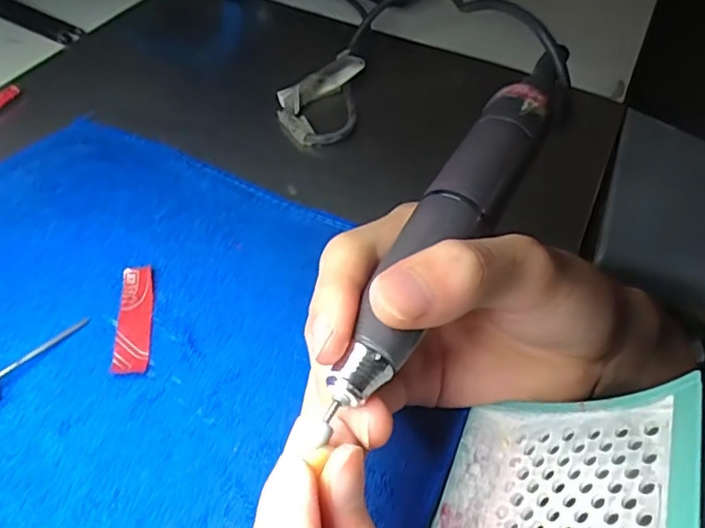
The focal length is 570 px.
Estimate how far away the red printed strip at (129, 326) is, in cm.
25.2
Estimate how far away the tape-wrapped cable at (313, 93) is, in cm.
35.8
